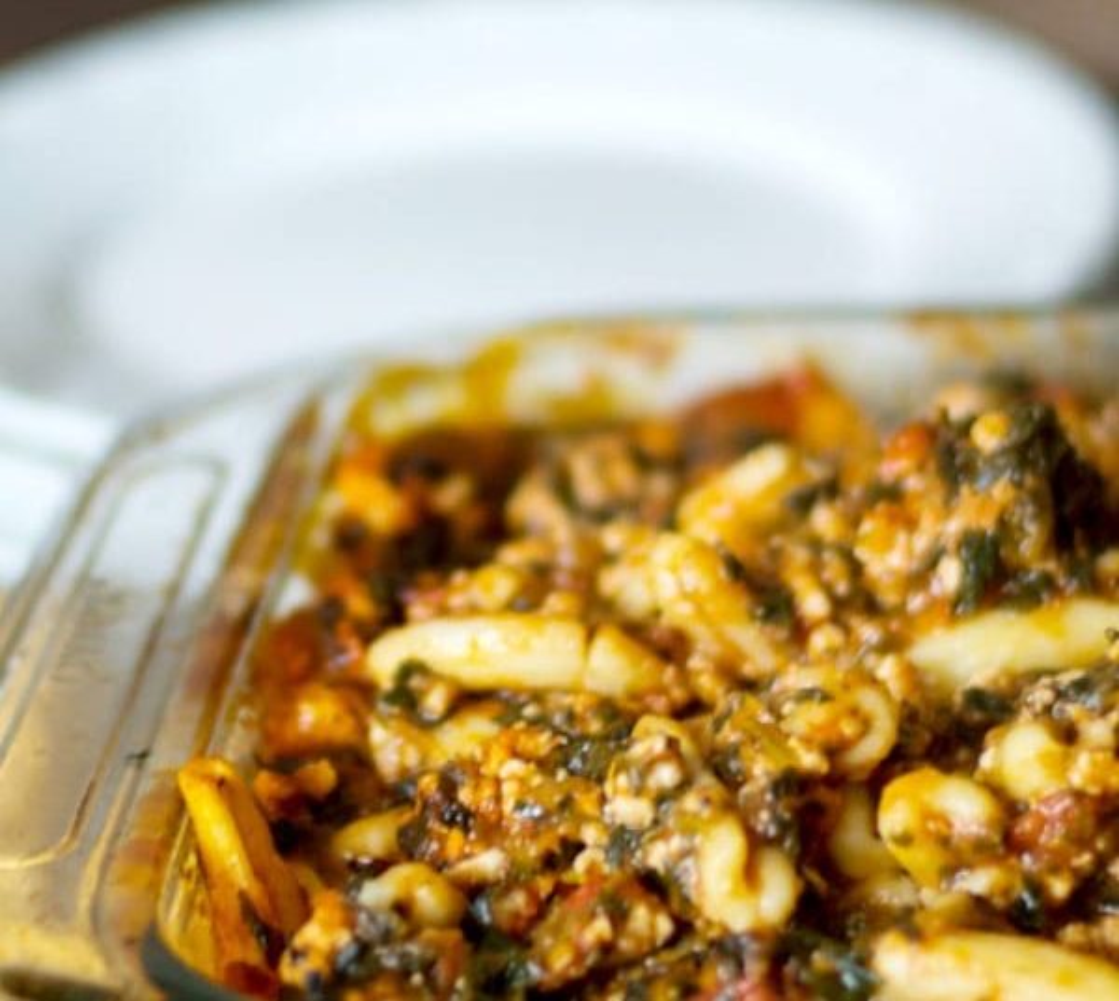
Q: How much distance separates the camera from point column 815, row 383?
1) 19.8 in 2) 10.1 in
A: 1
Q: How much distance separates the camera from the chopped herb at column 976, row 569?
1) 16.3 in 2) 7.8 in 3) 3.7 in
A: 1
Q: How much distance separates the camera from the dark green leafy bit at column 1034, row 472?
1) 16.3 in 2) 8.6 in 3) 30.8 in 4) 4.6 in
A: 1
